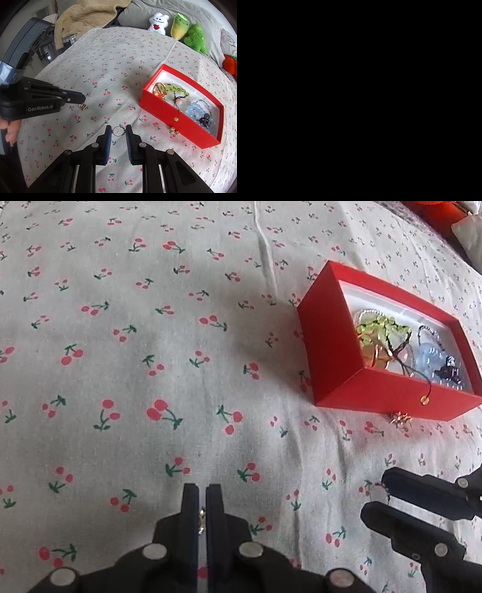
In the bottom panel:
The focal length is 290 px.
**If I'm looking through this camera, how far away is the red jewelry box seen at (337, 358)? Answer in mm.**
Maybe 180 mm.

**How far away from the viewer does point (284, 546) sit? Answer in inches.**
Estimated at 5.6 in.

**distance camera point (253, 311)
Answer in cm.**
Around 21.0 cm.

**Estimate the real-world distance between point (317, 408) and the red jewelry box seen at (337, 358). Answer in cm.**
Estimated: 3.8 cm.

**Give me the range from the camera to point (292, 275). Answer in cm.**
Its depth is about 24.7 cm.

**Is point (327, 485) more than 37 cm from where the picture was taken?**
no

